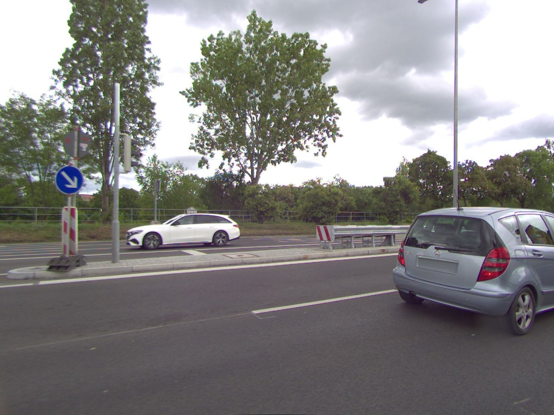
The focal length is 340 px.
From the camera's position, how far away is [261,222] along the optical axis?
29.8m

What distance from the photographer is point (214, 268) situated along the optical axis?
8091 mm

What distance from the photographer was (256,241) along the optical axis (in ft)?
54.9

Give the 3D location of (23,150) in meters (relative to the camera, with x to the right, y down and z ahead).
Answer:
(-21.88, -4.68, 29.58)

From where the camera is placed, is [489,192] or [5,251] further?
[489,192]

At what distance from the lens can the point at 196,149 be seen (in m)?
35.7

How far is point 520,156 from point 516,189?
34.3ft

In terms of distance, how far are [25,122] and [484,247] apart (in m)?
30.1

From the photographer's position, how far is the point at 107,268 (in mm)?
7574

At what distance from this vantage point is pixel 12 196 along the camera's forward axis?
29.4 metres

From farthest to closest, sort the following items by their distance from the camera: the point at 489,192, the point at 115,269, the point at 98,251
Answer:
the point at 489,192 > the point at 98,251 > the point at 115,269

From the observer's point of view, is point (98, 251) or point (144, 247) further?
point (144, 247)

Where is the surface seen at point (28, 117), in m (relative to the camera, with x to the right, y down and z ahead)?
(-18.27, -6.38, 25.25)

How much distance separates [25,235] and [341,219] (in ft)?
100

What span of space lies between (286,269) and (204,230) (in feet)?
25.5

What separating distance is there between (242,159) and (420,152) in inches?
1101

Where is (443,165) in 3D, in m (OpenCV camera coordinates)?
(25.11, -6.16, 51.29)

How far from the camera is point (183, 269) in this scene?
789 centimetres

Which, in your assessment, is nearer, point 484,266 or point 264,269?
point 484,266

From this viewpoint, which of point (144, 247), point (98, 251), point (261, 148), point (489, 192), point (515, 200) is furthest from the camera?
point (515, 200)

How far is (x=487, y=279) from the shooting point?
377cm

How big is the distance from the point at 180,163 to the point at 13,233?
64.0 ft

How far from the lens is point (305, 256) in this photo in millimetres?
10041
